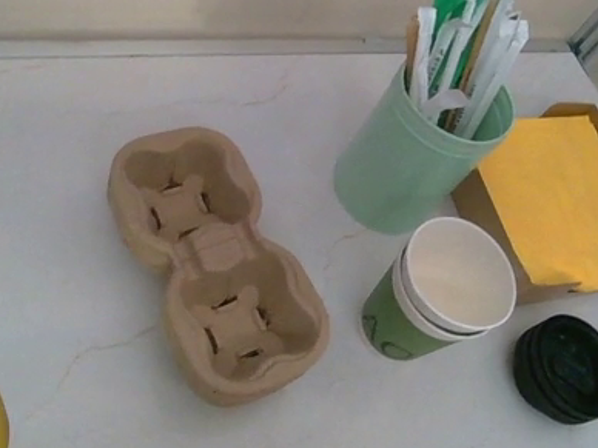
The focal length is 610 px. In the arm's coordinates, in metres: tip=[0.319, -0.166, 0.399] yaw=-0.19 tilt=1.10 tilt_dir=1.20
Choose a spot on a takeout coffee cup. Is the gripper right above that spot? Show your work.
Takeout coffee cup: at (444, 290)
Where the gripper would land: below the image
Offset right in the image ≈ 0.189 m
Offset up in the image ≈ 0.161 m
Image right, in the arm's axes = (cos(yaw), sin(yaw)) = (cos(-0.19), sin(-0.19)) = (0.982, -0.189)
Image up, in the arm's axes = (-sin(yaw), cos(yaw)) = (0.189, 0.982)
Move = offset right · image right + offset up · image up = 0.189 · (0.982, -0.189) + 0.161 · (0.189, 0.982) = (0.216, 0.122) m
Goal = tip + move = (0.319, -0.166) + (0.216, 0.122) = (0.535, -0.044) m
Distance to move = √(0.216² + 0.122²) = 0.248 m
Lined up (within 0.02 m)? 0.248 ≥ 0.02, so no
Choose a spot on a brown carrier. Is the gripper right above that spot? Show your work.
Brown carrier: at (213, 267)
Where the gripper would land: below the image
Offset right in the image ≈ 0.030 m
Offset up in the image ≈ 0.177 m
Image right, in the arm's axes = (cos(yaw), sin(yaw)) = (cos(-0.19), sin(-0.19)) = (0.982, -0.189)
Image up, in the arm's axes = (-sin(yaw), cos(yaw)) = (0.189, 0.982)
Move = offset right · image right + offset up · image up = 0.030 · (0.982, -0.189) + 0.177 · (0.189, 0.982) = (0.063, 0.168) m
Goal = tip + move = (0.319, -0.166) + (0.063, 0.168) = (0.382, 0.002) m
Distance to move = √(0.063² + 0.168²) = 0.179 m
Lined up (within 0.02 m)? 0.179 ≥ 0.02, so no
